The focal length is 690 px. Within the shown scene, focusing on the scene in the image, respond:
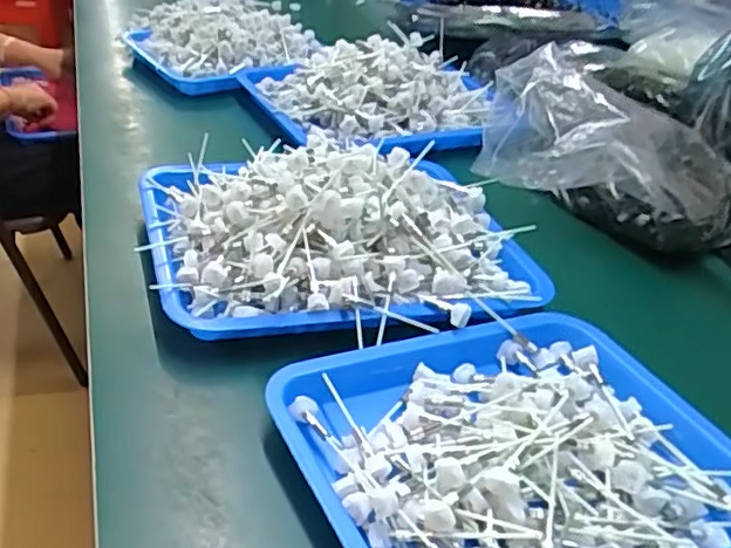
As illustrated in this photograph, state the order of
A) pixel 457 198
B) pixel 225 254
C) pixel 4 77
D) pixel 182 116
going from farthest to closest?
pixel 4 77, pixel 182 116, pixel 457 198, pixel 225 254

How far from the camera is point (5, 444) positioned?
4.236 feet

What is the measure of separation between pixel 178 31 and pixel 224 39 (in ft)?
0.338

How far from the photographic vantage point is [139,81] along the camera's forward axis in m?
0.985

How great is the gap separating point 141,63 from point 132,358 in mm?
633

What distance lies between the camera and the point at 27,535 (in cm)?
115.7

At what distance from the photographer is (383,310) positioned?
1.825 feet

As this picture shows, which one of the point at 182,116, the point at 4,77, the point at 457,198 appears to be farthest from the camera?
the point at 4,77

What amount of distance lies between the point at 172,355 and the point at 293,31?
719mm

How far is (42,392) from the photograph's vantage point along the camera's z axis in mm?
1419

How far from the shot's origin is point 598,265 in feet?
2.696

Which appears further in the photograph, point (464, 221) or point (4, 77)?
point (4, 77)

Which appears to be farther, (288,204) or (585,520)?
(288,204)

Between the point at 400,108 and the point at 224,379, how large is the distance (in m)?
0.514

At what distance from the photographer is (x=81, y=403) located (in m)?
1.392

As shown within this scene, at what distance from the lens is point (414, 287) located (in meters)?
0.584

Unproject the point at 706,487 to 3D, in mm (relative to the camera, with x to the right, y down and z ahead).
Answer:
(207, 134, 488)

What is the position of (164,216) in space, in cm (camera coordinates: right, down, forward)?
(-19.0, -5.5, 63.2)

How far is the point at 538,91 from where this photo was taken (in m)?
0.754

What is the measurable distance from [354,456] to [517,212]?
0.475m

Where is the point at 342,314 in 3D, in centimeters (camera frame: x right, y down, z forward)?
(-2.0, 3.1, 54.2)

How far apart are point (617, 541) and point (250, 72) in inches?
30.19

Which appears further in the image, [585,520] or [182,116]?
[182,116]
